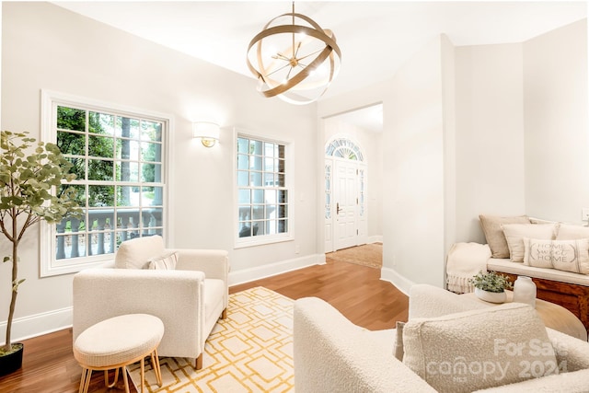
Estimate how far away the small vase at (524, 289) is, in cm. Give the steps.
Edge pixels: (524, 276), (525, 303)
Real span: about 17.4 cm
Apparent span = sqrt((525 - 524)^2 + (303 - 276)^2) = 27 px
Focal length: about 250 px
Depth = focal length * real span / apparent span = 250 * 17.4 / 27 = 161.1 cm
